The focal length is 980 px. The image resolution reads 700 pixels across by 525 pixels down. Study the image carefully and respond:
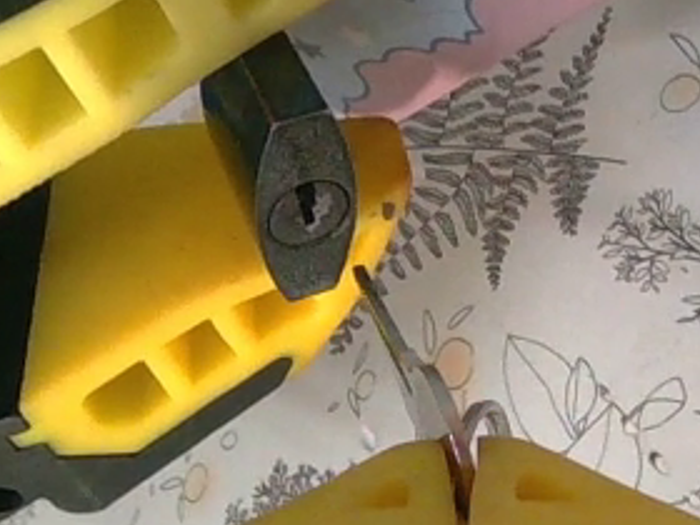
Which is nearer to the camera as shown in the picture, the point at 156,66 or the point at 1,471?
the point at 156,66

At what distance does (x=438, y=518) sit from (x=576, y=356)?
9.5 cm

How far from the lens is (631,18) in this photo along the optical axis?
186 mm

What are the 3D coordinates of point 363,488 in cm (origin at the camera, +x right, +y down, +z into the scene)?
(0.1, 1.9, 8.5)

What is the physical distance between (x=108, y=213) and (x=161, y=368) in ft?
0.08

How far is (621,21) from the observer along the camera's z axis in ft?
0.61

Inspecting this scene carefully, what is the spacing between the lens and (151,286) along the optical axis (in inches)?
5.47

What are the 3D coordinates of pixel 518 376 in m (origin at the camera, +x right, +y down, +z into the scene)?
(0.031, 0.020, 0.177)

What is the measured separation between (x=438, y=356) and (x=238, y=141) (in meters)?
0.08

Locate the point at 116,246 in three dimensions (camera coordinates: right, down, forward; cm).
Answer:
(-3.3, -0.3, 14.5)

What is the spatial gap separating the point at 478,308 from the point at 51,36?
0.353 feet

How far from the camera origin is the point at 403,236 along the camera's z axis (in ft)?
0.71

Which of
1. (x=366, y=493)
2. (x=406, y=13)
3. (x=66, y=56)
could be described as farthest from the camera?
(x=406, y=13)

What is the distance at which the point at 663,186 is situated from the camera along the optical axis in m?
0.17

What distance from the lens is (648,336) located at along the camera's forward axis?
159 mm

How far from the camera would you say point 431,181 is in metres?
0.21

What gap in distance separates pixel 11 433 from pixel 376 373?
8.7 cm

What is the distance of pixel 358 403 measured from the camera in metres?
0.21

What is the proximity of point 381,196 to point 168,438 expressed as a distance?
4.7 centimetres

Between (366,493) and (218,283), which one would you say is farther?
(218,283)

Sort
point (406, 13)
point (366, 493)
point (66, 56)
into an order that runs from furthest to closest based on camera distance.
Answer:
point (406, 13) → point (66, 56) → point (366, 493)

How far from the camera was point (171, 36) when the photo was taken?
113 mm
